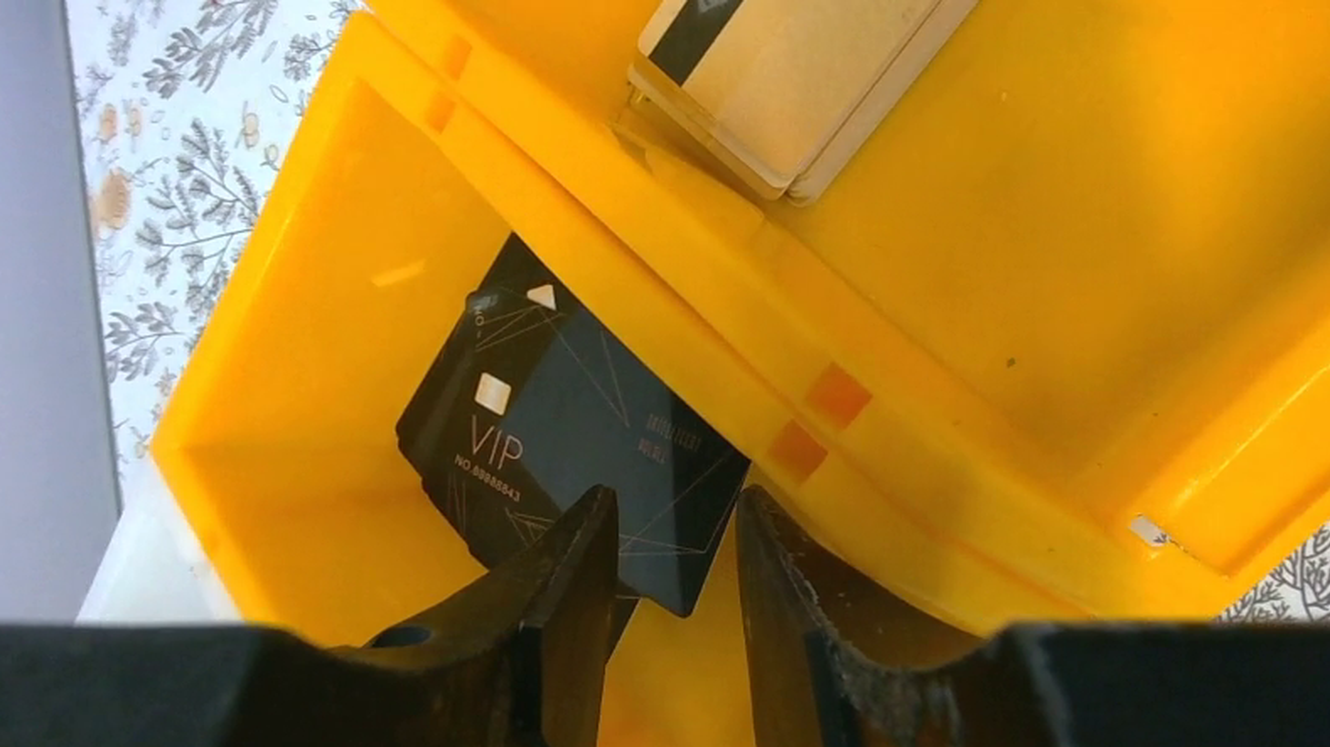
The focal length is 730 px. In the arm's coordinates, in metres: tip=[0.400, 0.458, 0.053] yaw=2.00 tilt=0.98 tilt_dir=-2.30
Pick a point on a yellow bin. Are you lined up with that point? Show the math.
Yellow bin: at (1032, 353)
Spot straight below the gripper: (729, 490)
Gap right in the image ≈ 0.062 m
Gap up in the image ≈ 0.030 m
Image right, in the arm's axes = (cos(yaw), sin(yaw)) = (cos(2.00), sin(2.00)) = (-0.416, 0.909)
Image up, in the arm's axes = (-sin(yaw), cos(yaw)) = (-0.909, -0.416)
Move = gap right × image right + gap up × image up = 0.062 × (-0.416, 0.909) + 0.030 × (-0.909, -0.416) = (-0.053, 0.044) m
New position = tip + move = (0.400, 0.458) + (-0.053, 0.044) = (0.347, 0.502) m
Distance to move = √((-0.053)² + 0.044²) = 0.069 m
Lined up (within 0.02 m)? 0.069 ≥ 0.02, so no
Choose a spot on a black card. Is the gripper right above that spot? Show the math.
Black card: at (540, 417)
Spot straight below the gripper: (729, 490)
Gap right in the image ≈ -0.054 m
Gap up in the image ≈ 0.017 m
Image right, in the arm's axes = (cos(yaw), sin(yaw)) = (cos(2.00), sin(2.00)) = (-0.416, 0.909)
Image up, in the arm's axes = (-sin(yaw), cos(yaw)) = (-0.909, -0.416)
Move = gap right × image right + gap up × image up = -0.054 × (-0.416, 0.909) + 0.017 × (-0.909, -0.416) = (0.007, -0.056) m
New position = tip + move = (0.400, 0.458) + (0.007, -0.056) = (0.407, 0.402) m
Distance to move = √(0.007² + (-0.056)²) = 0.056 m
Lined up (within 0.02 m)? 0.056 ≥ 0.02, so no
